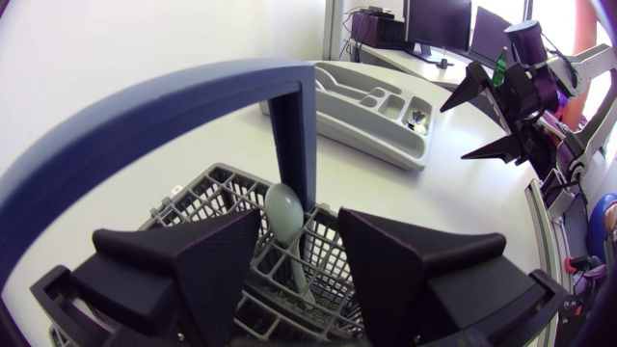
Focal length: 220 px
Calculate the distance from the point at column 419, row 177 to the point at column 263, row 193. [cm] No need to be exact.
28 centimeters
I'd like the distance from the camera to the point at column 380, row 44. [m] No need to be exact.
1.09 meters
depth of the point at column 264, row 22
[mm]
725 millimeters
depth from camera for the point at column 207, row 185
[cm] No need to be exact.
15 centimeters
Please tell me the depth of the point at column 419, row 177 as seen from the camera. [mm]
318 millimeters
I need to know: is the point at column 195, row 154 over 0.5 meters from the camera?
No
